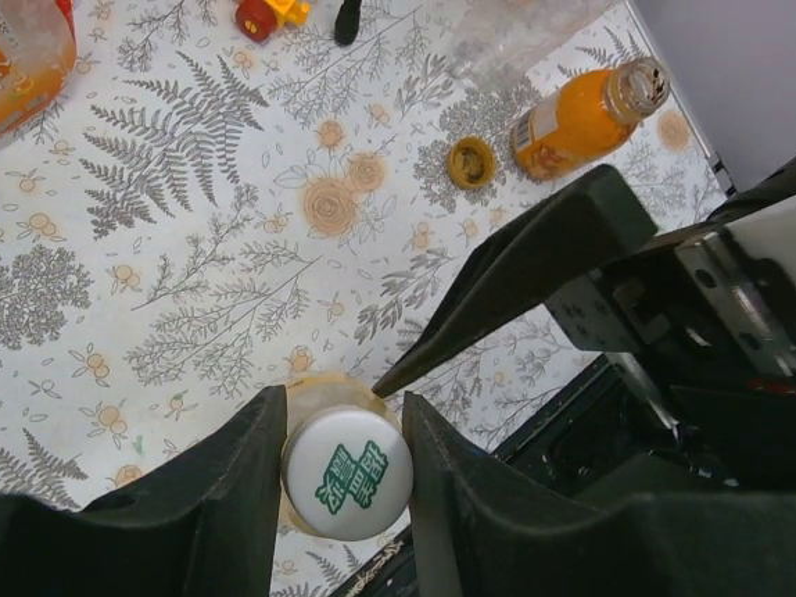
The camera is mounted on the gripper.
between the yellow cap at <470, 158> and the white cap at <348, 475>, the smaller one irl is the white cap.
Which way the white cap at <348, 475> moves to reach the small yellow bottle at <588, 118>, left or right in the image: right.
With respect to the yellow cap at <470, 158>, the white cap at <348, 475> is positioned to the left in the frame.
